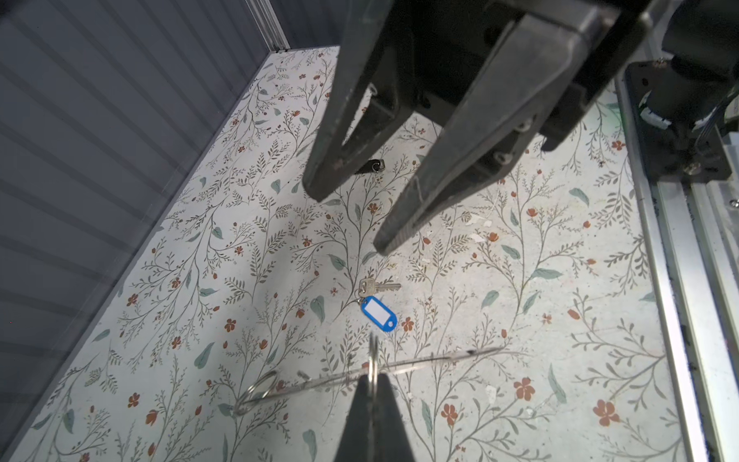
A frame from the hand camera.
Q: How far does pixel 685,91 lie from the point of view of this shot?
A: Looks like 0.305 m.
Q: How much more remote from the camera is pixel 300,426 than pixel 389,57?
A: 0.180 m farther.
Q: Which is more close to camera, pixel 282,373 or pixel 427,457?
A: It's pixel 427,457.
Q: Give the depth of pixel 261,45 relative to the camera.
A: Around 0.730 m.
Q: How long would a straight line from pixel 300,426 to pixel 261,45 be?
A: It's about 0.809 m.
